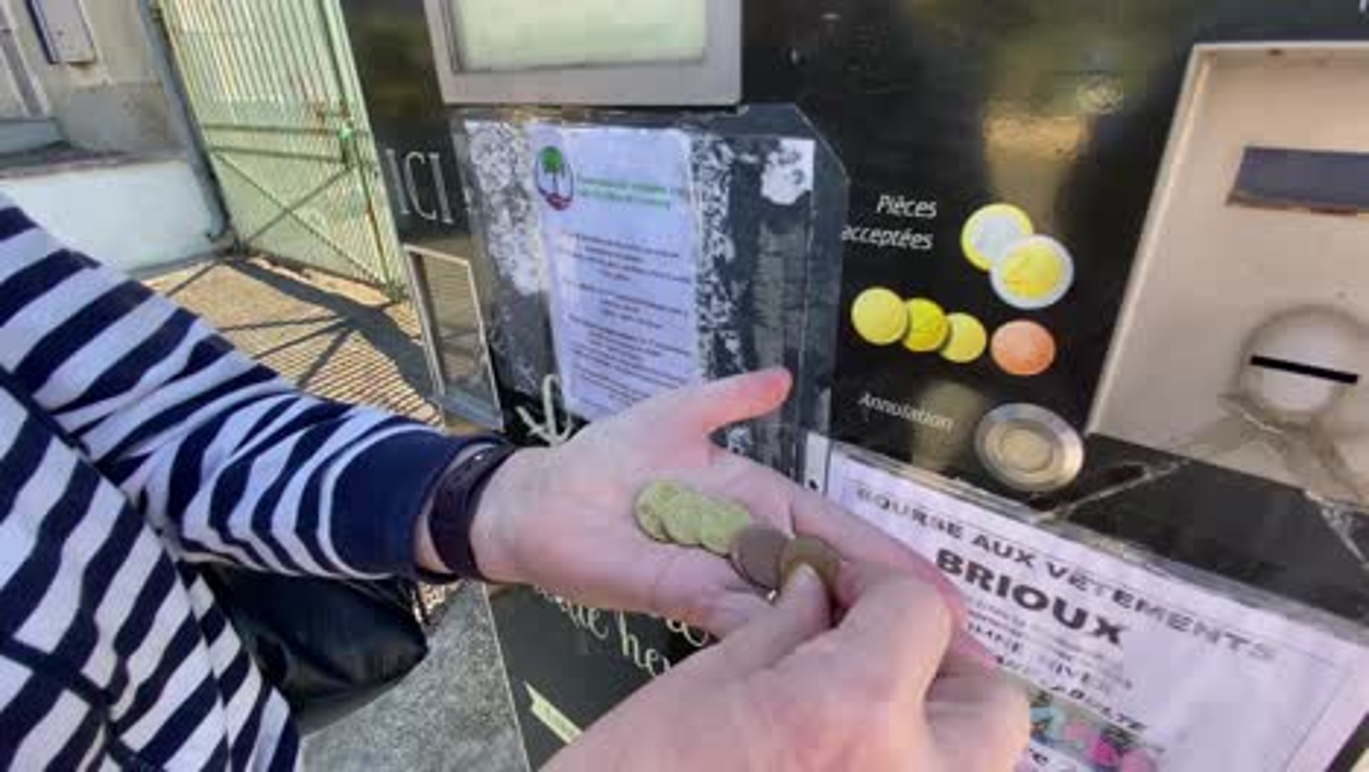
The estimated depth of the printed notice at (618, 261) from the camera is 47.7cm.
